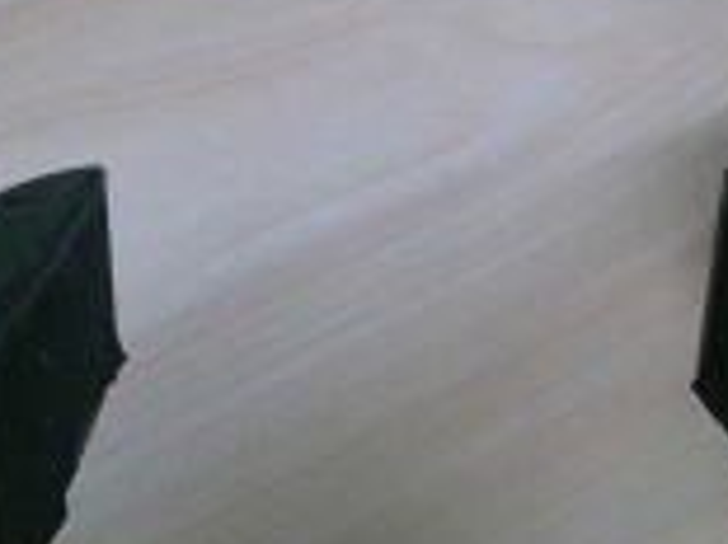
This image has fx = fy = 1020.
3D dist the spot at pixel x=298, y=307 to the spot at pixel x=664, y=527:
6.0 cm.
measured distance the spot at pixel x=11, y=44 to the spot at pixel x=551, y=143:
9.3 cm.
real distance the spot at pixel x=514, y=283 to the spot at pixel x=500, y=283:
0.2 cm.
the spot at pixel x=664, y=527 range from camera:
14.5 cm.
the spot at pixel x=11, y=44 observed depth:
17.0 cm.
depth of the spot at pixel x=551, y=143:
17.0 cm.
